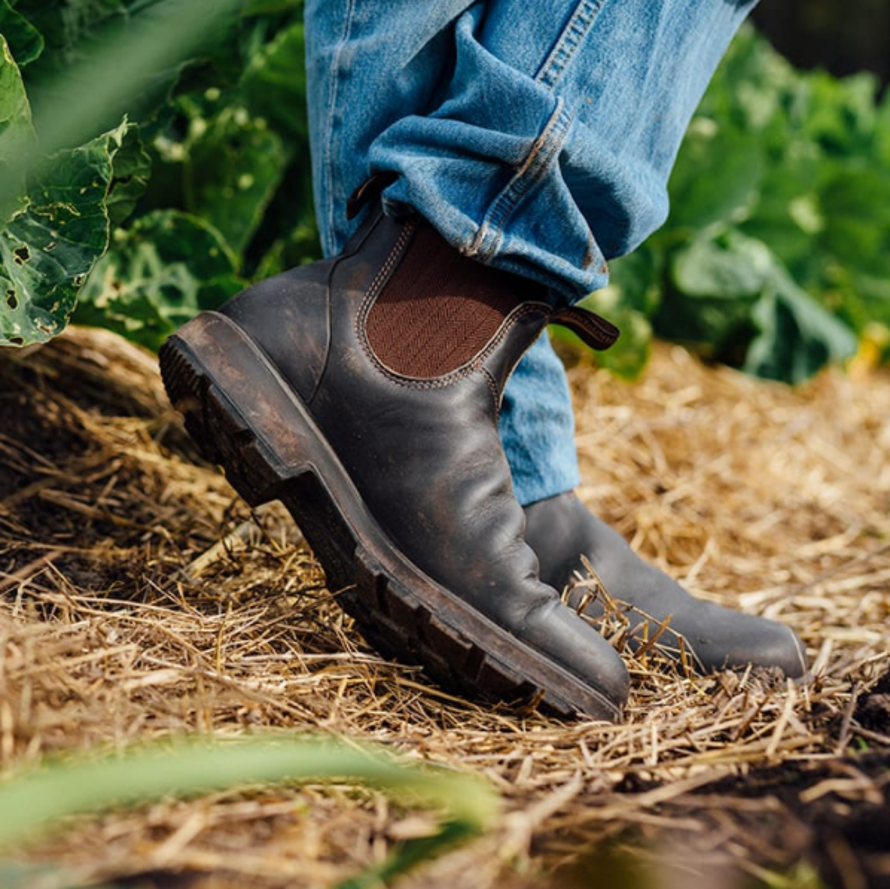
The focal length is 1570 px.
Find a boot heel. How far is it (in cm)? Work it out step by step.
Location: (231, 407)
Edge pixels: (188, 323), (279, 498)
Apparent size = √((279 - 188)² + (498 - 323)²) = 197 px
Physical size ≈ 9.6 cm
Depth = focal length × physical size / apparent size = 1570 × 9.6 / 197 = 76.5 cm
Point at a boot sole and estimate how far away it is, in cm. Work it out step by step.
Location: (343, 523)
Edge pixels: (168, 340), (610, 719)
Apparent size = √((610 - 168)² + (719 - 340)²) = 582 px
Physical size ≈ 28.2 cm
Depth = focal length × physical size / apparent size = 1570 × 28.2 / 582 = 76.1 cm
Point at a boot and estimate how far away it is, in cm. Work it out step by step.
Location: (401, 453)
Edge pixels: (289, 274), (557, 712)
Apparent size = √((557 - 289)² + (712 - 274)²) = 513 px
Physical size ≈ 25.1 cm
Depth = focal length × physical size / apparent size = 1570 × 25.1 / 513 = 76.8 cm
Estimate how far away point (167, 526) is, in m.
0.920
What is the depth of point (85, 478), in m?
0.949
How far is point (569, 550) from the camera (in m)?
0.844
